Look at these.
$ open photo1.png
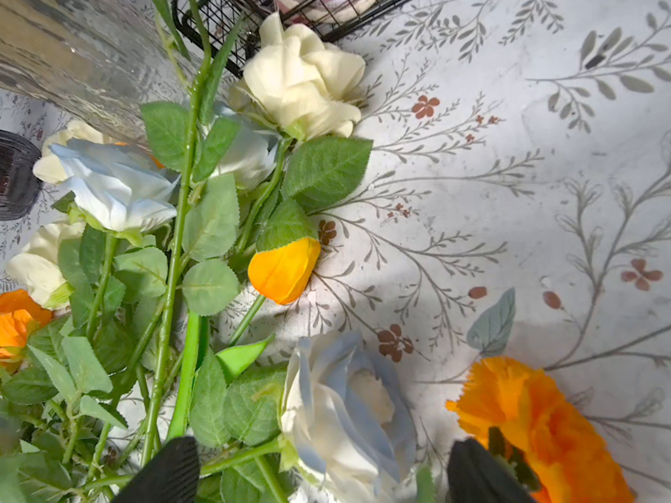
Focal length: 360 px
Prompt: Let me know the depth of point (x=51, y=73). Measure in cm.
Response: About 18.7 cm from the camera.

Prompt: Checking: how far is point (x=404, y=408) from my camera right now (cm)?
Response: 18.4 cm, roughly.

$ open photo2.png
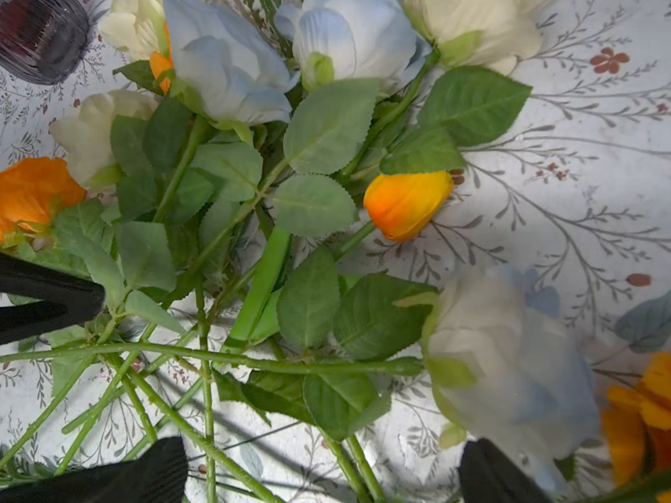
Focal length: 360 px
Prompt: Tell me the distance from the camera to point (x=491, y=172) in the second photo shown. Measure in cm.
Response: About 19.7 cm from the camera.

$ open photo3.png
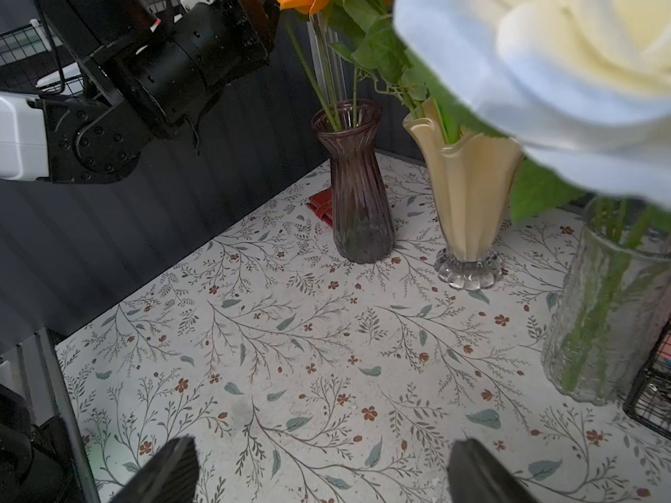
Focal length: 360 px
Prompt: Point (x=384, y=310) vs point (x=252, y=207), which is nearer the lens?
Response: It looks like point (x=384, y=310) is nearer.

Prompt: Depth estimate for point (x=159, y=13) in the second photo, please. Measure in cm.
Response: Roughly 26.9 cm.

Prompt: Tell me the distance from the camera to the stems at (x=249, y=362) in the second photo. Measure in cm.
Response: I'd say 18.9 cm.

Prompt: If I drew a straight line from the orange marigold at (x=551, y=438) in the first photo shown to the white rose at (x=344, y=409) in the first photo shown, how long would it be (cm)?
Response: Roughly 7.4 cm.

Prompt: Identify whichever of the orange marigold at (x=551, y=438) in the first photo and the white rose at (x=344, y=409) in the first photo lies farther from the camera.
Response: The more distant is the white rose.

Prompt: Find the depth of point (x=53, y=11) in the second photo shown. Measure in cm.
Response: That's 34.8 cm.

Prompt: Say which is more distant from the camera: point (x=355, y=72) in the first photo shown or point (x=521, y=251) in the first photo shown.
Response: Point (x=355, y=72) in the first photo shown lies farther out.

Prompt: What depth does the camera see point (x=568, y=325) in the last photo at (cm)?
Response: Approximately 34.3 cm.

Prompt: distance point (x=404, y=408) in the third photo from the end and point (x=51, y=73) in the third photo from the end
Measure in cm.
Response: Just about 24.6 cm.

